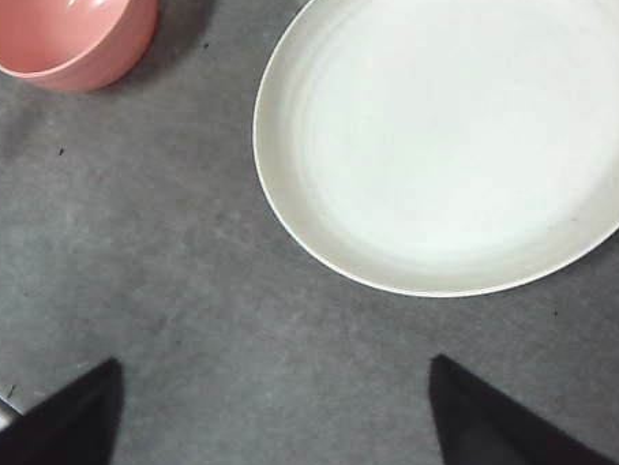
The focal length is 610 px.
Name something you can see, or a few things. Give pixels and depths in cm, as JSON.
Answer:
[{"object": "plate", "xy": [468, 107], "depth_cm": 32.6}, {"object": "bowl", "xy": [74, 0], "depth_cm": 45.3}]

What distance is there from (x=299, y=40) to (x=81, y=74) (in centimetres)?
14.5

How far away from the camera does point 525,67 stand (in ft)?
1.057

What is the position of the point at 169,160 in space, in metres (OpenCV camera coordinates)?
(-0.089, -0.046, 0.389)

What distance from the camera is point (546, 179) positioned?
0.986 ft

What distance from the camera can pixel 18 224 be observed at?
0.416 metres

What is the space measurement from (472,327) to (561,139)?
10.0 cm

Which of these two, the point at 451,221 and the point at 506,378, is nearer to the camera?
the point at 506,378

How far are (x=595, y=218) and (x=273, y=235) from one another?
160 mm

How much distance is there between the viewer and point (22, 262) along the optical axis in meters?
0.403

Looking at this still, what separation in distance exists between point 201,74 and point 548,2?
0.688ft

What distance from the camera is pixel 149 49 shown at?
16.87 inches

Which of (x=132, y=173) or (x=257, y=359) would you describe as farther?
(x=132, y=173)

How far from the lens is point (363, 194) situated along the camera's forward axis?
0.330m

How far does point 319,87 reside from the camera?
0.355 meters

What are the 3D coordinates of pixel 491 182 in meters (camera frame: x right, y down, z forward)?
(0.089, -0.025, 0.309)

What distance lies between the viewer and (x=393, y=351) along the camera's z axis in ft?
0.994

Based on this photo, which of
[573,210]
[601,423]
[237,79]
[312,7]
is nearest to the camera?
[601,423]
